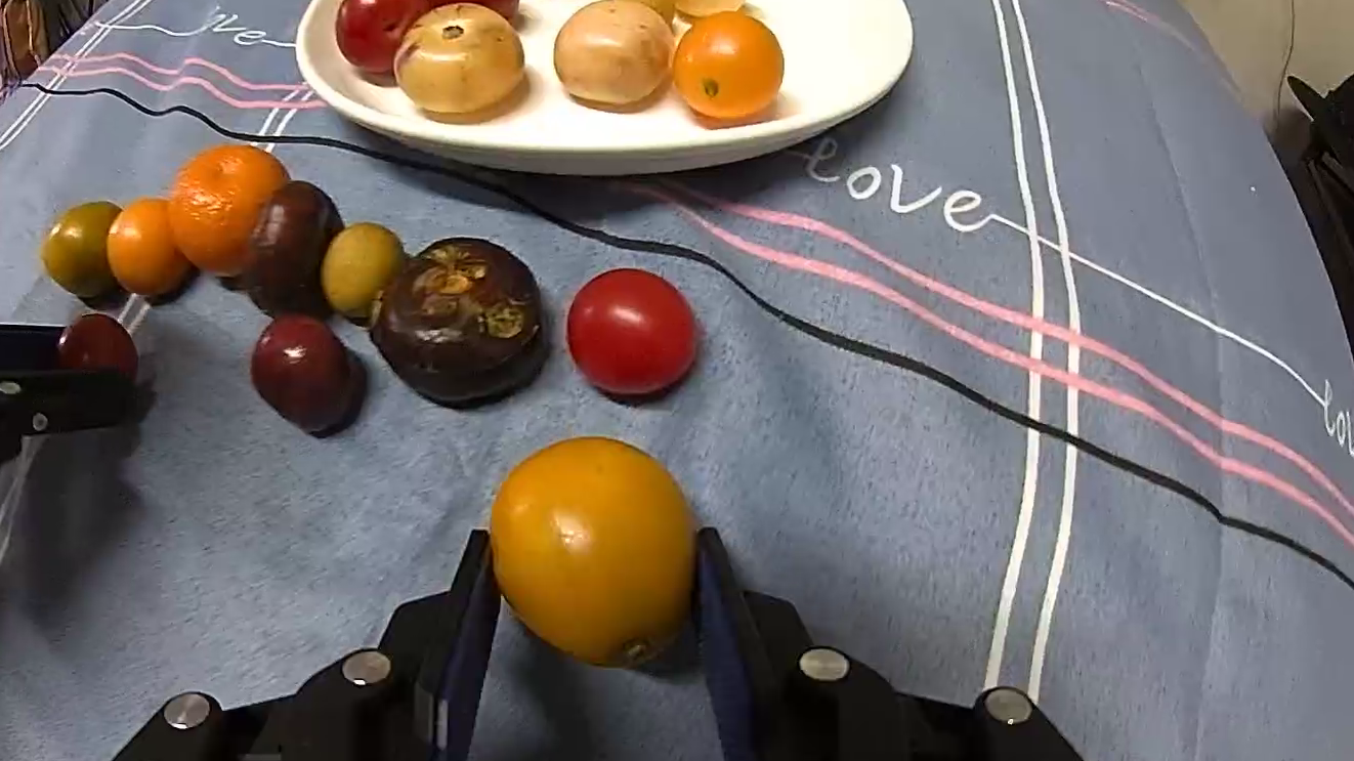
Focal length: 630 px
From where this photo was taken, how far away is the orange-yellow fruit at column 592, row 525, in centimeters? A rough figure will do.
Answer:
10cm
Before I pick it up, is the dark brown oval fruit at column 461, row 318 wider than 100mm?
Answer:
no
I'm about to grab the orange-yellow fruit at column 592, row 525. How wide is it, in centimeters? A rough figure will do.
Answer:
3cm
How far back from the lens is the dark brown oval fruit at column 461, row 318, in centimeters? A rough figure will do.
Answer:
15cm
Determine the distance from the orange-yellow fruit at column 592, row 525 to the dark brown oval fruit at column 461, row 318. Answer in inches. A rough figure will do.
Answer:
3in
